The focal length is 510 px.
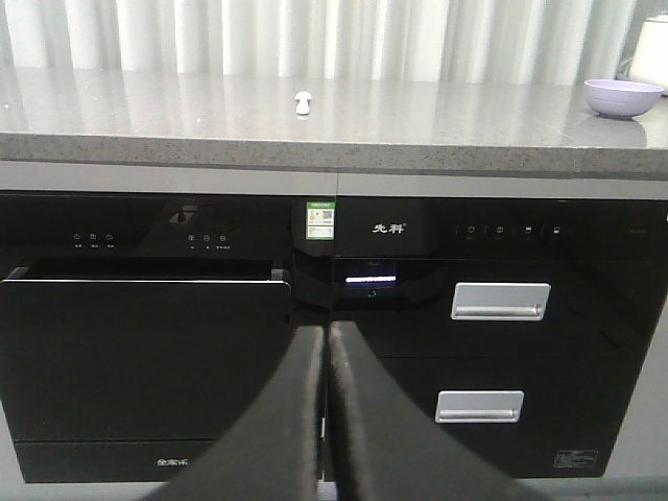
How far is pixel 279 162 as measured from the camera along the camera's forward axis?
2.551 ft

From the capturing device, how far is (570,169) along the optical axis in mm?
794

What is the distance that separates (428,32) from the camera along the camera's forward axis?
1329 mm

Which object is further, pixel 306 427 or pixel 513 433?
pixel 513 433

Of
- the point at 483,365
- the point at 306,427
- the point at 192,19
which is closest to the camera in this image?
the point at 306,427

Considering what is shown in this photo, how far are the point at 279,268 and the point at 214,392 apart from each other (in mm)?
282

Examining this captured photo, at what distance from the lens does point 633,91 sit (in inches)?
36.36

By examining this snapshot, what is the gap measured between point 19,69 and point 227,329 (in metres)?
0.874

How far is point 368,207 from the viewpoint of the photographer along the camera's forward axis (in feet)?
2.711

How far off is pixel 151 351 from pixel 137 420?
163 millimetres

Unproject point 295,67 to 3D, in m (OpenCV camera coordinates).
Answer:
(-0.065, -0.426, 1.365)

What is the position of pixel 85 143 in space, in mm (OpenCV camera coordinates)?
(-337, -125, 755)

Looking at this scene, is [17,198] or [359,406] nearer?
[359,406]

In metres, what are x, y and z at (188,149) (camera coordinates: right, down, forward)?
(-0.193, -0.118, 0.765)

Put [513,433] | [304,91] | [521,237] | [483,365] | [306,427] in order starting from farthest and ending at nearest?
[304,91]
[513,433]
[483,365]
[521,237]
[306,427]

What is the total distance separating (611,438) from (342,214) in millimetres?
743

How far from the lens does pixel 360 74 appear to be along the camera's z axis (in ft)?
4.552

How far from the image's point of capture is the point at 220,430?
100.2cm

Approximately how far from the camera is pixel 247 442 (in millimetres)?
73

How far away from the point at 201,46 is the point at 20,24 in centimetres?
43.1

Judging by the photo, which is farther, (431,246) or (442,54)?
(442,54)

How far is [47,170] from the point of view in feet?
2.530

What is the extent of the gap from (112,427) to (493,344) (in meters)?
0.717
